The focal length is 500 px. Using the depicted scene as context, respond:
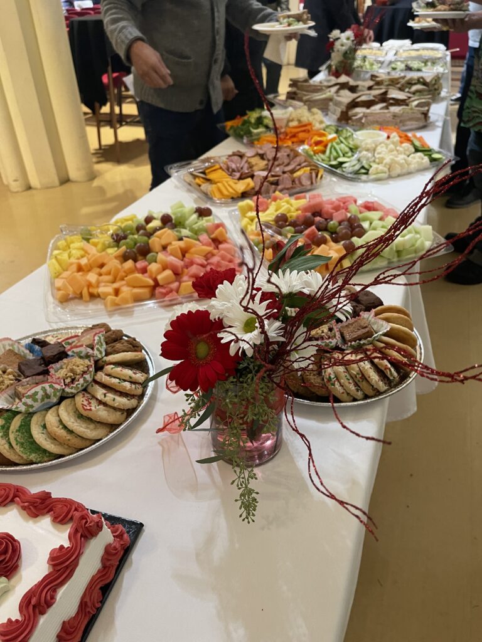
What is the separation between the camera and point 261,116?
98.7 inches

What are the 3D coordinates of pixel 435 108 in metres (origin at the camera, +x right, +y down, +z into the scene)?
(1.08, -1.18, 2.79)

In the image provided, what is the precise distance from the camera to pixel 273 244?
4.50ft

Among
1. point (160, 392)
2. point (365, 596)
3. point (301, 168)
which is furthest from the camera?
point (301, 168)

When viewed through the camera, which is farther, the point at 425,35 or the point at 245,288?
the point at 425,35

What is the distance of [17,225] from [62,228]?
7.86 ft

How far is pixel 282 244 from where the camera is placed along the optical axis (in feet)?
4.38

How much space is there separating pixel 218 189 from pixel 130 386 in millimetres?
1149

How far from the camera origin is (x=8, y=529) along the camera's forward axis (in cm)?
69

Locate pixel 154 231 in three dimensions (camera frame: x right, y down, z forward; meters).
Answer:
(-0.27, -0.28, 1.58)

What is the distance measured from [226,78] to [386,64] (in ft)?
4.39

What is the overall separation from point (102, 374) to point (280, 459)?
0.37 m

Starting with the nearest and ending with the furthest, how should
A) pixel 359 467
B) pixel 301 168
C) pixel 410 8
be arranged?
pixel 359 467, pixel 301 168, pixel 410 8

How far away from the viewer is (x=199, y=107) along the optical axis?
90.4 inches

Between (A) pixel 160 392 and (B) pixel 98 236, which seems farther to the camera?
(B) pixel 98 236

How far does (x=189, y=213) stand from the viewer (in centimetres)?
167

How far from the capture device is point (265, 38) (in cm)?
253

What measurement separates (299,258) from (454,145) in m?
3.65

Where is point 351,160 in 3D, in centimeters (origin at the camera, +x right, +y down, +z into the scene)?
(46, -67, 211)

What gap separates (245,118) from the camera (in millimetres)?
2533

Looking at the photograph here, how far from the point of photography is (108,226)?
1.64 meters

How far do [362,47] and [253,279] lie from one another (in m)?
3.70

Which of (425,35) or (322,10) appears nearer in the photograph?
(322,10)
